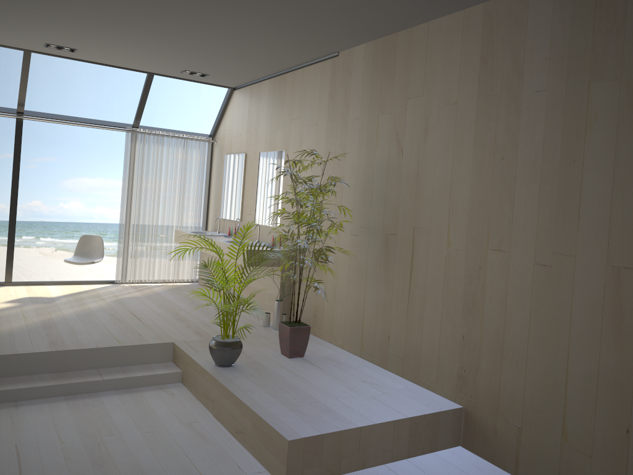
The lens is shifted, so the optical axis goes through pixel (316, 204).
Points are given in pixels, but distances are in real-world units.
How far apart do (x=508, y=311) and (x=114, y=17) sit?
3.92m

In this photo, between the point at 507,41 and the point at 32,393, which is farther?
the point at 32,393

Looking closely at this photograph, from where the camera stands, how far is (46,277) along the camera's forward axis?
637 inches

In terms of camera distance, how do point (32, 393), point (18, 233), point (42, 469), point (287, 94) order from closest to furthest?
point (42, 469), point (32, 393), point (287, 94), point (18, 233)

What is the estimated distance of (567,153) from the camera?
3.16 meters

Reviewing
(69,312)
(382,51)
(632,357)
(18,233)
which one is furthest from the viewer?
(18,233)

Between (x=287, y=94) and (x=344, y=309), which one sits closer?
(x=344, y=309)

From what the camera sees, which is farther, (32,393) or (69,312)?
(69,312)

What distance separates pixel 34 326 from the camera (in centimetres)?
493

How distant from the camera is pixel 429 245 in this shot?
4.06 meters

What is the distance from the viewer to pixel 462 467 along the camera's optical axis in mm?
3380

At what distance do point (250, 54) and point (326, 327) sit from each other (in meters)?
2.83

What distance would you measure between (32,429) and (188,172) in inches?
183

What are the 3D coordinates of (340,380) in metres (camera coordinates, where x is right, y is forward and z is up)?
(0.18, 4.07, -1.30)

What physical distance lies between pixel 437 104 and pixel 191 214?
15.2 ft

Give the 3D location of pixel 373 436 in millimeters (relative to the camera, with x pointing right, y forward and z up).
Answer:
(345, 3297, -1399)

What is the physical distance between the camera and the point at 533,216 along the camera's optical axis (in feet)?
10.9

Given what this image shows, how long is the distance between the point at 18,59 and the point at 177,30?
43.1 feet

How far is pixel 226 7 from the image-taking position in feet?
13.9

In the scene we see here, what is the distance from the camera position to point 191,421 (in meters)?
3.77

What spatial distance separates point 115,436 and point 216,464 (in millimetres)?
735

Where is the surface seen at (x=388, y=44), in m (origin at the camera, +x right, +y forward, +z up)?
(0.61, 4.62, 1.35)

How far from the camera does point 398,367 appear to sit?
14.0ft
